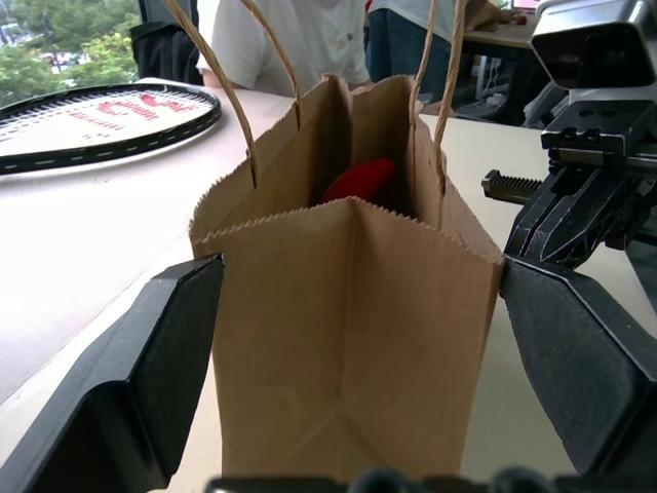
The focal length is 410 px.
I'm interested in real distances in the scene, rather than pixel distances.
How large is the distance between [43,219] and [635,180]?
1.543ft

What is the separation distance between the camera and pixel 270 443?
0.143 meters

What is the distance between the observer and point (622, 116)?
16.9cm

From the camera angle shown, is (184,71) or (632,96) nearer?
(632,96)

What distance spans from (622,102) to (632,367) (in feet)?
0.534

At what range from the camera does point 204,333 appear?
88mm

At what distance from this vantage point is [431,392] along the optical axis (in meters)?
0.123

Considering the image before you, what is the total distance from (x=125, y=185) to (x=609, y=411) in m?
0.488

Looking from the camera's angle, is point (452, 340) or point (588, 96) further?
point (588, 96)

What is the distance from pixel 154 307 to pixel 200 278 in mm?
16

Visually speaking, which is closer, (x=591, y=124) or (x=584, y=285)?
(x=584, y=285)

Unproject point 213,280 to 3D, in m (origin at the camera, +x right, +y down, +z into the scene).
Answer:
(-0.028, 0.008, 0.094)

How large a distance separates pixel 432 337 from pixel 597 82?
14.6 cm

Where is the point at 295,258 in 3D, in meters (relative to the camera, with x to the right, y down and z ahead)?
(-0.011, 0.004, 0.122)

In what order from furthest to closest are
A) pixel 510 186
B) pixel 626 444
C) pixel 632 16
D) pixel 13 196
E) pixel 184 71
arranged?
pixel 184 71
pixel 13 196
pixel 510 186
pixel 632 16
pixel 626 444

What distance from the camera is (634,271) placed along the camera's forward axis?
0.329 meters

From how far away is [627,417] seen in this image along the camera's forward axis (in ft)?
0.204

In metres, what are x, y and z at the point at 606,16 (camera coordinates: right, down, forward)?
(0.106, -0.088, 0.154)

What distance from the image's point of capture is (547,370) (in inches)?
3.23

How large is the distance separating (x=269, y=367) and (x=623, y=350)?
0.096 m

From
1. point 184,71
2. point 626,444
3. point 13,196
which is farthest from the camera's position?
point 184,71

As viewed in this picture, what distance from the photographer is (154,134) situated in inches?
19.13

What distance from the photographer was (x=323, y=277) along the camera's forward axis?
5.17 inches
